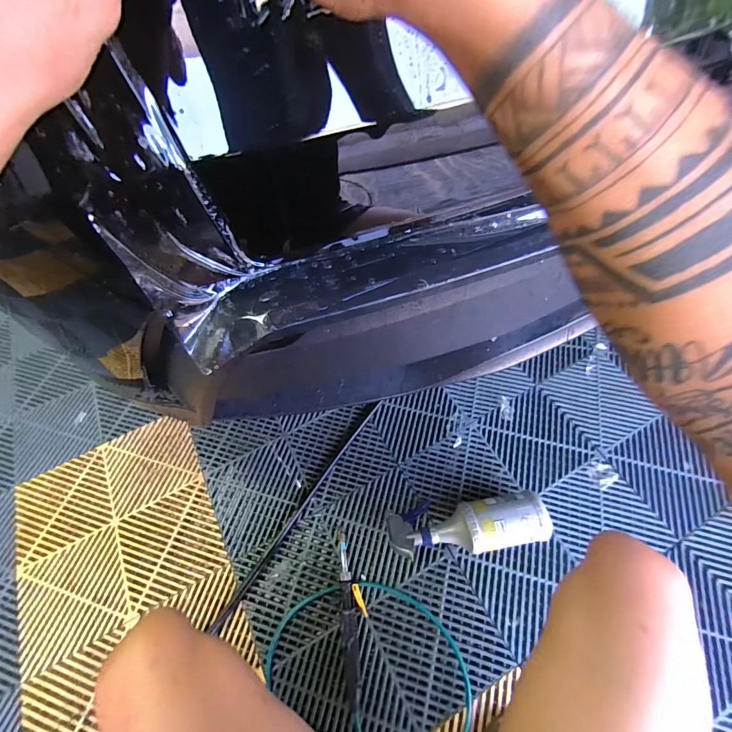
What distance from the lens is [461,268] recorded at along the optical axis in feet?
0.986

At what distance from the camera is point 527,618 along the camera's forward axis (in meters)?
0.648

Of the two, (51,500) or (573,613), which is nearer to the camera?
(573,613)

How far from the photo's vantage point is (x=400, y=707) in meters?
0.600

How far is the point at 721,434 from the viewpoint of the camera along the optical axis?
5.42 inches

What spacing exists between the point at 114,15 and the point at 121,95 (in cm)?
7.0

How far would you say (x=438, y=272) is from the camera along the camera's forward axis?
0.298m

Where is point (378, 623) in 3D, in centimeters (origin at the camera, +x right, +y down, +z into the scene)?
(2.3, 47.0, 66.0)

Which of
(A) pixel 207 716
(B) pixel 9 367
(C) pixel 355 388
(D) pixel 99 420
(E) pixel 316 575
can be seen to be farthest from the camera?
(B) pixel 9 367

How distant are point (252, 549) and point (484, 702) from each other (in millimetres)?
483

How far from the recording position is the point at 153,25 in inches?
8.14

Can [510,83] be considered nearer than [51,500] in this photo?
Yes

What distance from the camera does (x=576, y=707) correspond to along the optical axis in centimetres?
37.2

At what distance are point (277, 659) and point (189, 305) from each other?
0.666 metres

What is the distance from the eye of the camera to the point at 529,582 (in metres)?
0.676

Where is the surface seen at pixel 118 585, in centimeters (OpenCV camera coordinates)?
(-48.4, 42.9, 70.7)

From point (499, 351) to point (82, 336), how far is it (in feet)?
1.866

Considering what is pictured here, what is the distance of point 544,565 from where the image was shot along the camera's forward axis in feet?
2.259

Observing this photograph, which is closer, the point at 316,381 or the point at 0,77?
the point at 0,77

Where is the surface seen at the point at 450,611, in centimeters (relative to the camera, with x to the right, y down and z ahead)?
(15.6, 45.2, 66.5)

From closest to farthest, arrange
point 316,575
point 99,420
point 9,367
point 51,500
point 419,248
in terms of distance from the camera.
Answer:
point 419,248
point 316,575
point 51,500
point 99,420
point 9,367

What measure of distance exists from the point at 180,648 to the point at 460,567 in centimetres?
49.8

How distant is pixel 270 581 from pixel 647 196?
80.3cm
